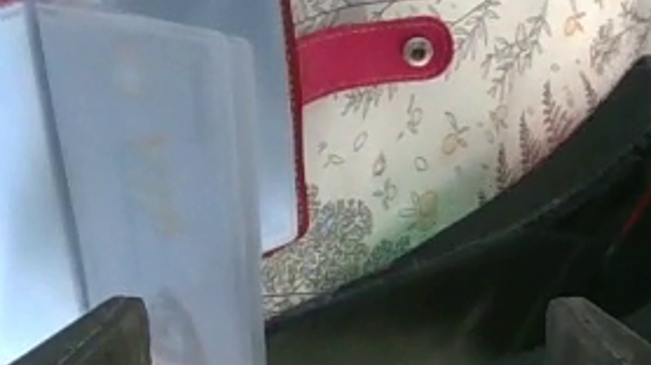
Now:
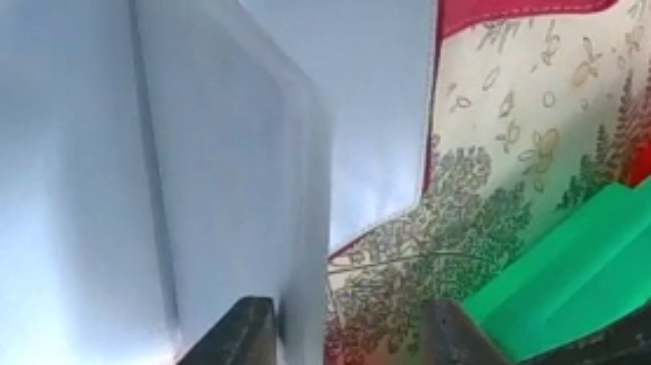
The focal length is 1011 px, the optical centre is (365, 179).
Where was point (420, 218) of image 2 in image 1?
[309, 258]
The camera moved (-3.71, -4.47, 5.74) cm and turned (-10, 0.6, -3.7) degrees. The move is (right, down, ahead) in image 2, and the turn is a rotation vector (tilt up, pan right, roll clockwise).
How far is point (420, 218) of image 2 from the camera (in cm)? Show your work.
In image 1: (309, 258)
Lens distortion: small
Without the rotation = (309, 258) rotated by (10, -0.6, 3.7) degrees = (299, 77)
Shift in y = 77 - 218 = -141 px
Pixels from centre = 77 - 179 = -102 px
Depth = (focal length * move down - pixels from centre * move ahead) / shift = (1011 * (-4.47) - (-102) * 5.74) / (-141) = (-4519.17 - (-585.48)) / (-141) = -3933.69 / (-141) = 27.9 cm
